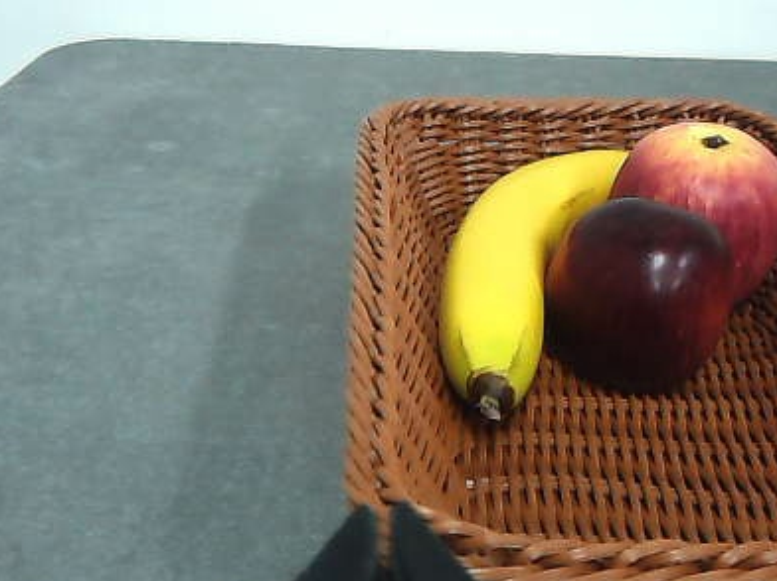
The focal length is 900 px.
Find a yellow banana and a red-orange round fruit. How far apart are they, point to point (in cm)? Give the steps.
Yellow banana: pixel (515, 271), depth ≈ 31.8 cm
Red-orange round fruit: pixel (712, 192), depth ≈ 33.2 cm
Difference in the image plane ≈ 8.1 cm
Depth difference = 33.2 - 31.8 = 1.4 cm
Total distance = sqrt(difference in the image plane^2 + depth difference^2) = sqrt(8.1^2 + 1.4^2) = 8.2 cm
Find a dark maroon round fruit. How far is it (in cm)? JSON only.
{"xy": [639, 291], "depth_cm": 29.8}
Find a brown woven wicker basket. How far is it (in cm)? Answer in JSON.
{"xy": [667, 451], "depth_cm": 30.0}
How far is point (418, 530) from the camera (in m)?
0.111
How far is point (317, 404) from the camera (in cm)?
33.2
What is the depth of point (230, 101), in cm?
60.7
